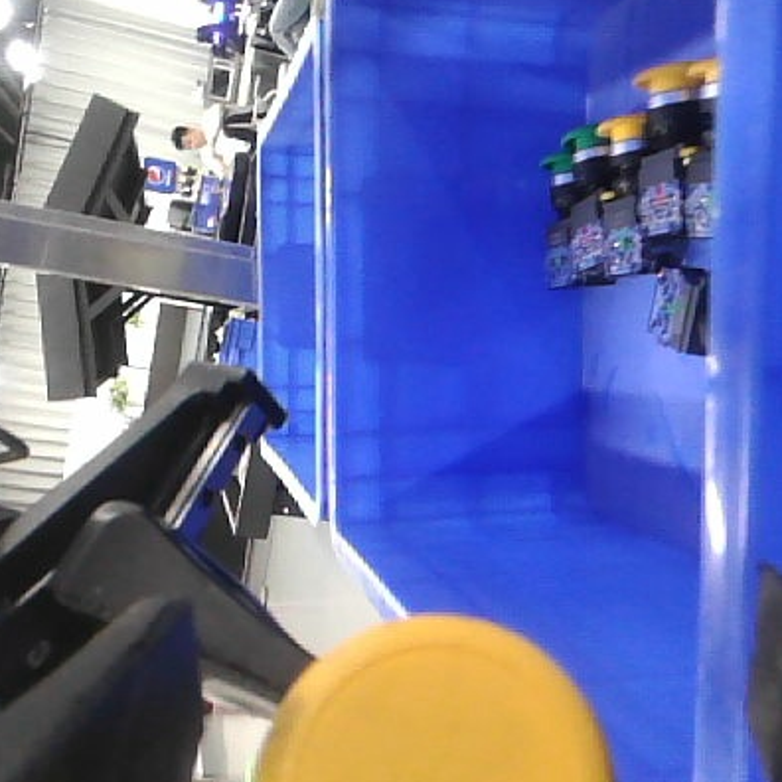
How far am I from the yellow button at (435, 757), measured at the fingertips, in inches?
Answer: 0.9 inches
